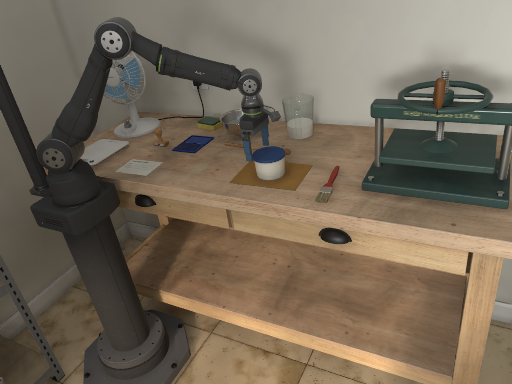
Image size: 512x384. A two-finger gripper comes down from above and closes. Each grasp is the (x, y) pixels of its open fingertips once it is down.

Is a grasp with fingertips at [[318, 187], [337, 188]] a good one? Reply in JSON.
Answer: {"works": true}

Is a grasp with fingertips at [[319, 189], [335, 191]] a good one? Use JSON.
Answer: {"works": true}

